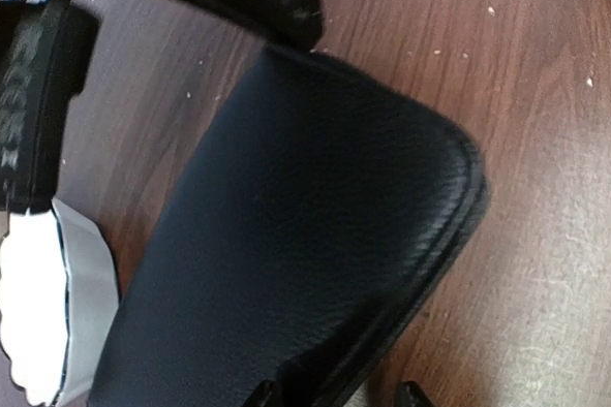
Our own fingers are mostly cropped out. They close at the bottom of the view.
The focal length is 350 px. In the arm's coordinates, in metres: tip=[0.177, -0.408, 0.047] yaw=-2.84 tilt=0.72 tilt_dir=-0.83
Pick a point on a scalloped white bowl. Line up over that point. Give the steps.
Scalloped white bowl: pixel (55, 292)
Where the gripper would land: (338, 397)
Gap right in the picture ≈ -0.151 m
Gap up in the picture ≈ 0.023 m
Picture right, in the arm's axes = (cos(yaw), sin(yaw)) = (cos(-2.84), sin(-2.84)) = (-0.955, -0.297)
Picture up, in the arm's axes = (-sin(yaw), cos(yaw)) = (0.297, -0.955)
Move = gap right × picture right + gap up × picture up = -0.151 × (-0.955, -0.297) + 0.023 × (0.297, -0.955) = (0.151, 0.023) m
Target = tip + move = (0.177, -0.408) + (0.151, 0.023) = (0.328, -0.385) m
Distance to move = √(0.151² + 0.023²) = 0.153 m
Already lined up (within 0.02 m)? 0.153 ≥ 0.02, so no
